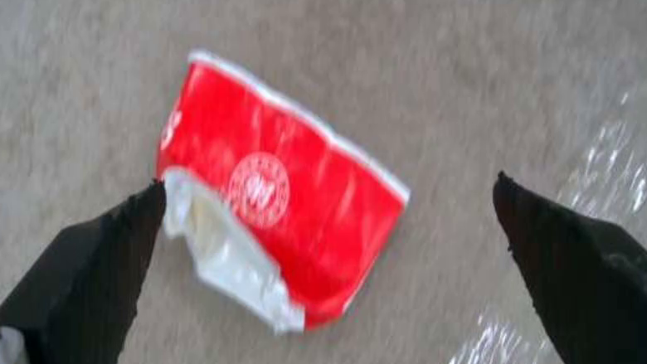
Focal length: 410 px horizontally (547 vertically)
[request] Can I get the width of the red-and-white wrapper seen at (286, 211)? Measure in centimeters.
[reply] Roughly 14.6 centimeters.
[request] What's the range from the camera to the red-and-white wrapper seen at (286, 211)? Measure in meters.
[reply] Roughly 0.248 meters.
